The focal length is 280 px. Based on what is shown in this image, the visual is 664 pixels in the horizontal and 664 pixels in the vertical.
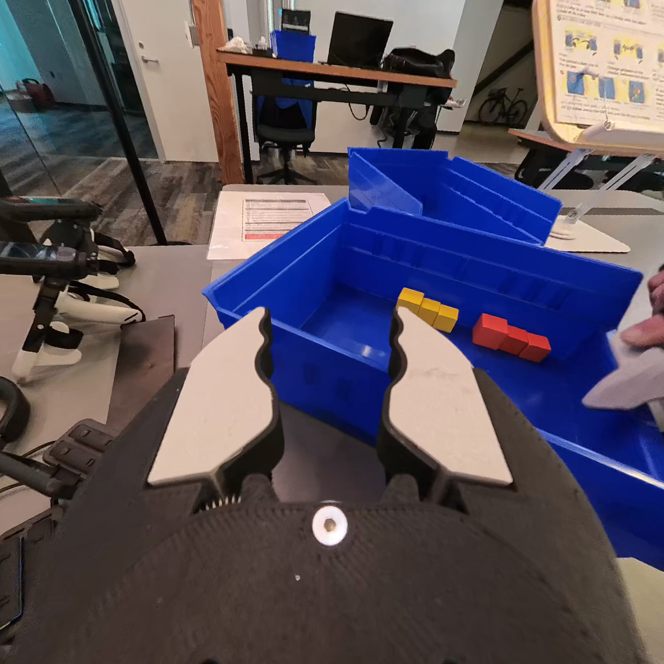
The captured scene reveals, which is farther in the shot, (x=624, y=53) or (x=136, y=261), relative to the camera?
(x=136, y=261)

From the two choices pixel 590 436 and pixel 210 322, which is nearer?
pixel 590 436

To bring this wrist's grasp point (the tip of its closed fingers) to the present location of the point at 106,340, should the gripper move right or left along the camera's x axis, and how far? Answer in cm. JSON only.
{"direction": "left", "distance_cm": 35.4}

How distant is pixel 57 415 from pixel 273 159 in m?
4.36

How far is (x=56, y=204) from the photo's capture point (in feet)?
1.45

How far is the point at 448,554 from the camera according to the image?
0.04 meters

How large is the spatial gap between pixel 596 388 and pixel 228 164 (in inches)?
112.69

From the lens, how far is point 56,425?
0.34 meters

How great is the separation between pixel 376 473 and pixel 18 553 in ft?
0.91

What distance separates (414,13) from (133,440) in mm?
5282

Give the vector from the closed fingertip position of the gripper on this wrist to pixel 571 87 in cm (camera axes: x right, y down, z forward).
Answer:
(34.0, -33.6, 25.2)

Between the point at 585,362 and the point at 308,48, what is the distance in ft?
6.36

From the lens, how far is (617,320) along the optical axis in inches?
9.90

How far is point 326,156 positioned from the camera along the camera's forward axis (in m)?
4.29

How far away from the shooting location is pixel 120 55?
11.211ft

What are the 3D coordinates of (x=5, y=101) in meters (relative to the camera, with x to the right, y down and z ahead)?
(-5.088, -3.585, 4.339)

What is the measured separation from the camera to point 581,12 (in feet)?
1.31

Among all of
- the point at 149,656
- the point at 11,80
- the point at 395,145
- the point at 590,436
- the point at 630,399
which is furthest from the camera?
the point at 11,80

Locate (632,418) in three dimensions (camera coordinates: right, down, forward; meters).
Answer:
(0.201, 0.058, 0.186)

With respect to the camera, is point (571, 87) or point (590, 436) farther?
point (571, 87)

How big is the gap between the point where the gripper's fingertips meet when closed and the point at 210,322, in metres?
0.20

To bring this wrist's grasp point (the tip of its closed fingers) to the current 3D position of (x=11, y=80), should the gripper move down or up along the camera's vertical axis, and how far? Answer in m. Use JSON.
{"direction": "up", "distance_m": 3.501}

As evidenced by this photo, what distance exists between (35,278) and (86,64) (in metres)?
5.58

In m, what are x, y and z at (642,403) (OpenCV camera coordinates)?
(0.196, 0.045, 0.176)

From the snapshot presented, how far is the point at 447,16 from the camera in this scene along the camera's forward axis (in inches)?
138.28

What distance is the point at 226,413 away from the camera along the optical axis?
7.4cm

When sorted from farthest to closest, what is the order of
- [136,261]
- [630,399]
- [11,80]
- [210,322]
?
1. [11,80]
2. [136,261]
3. [210,322]
4. [630,399]
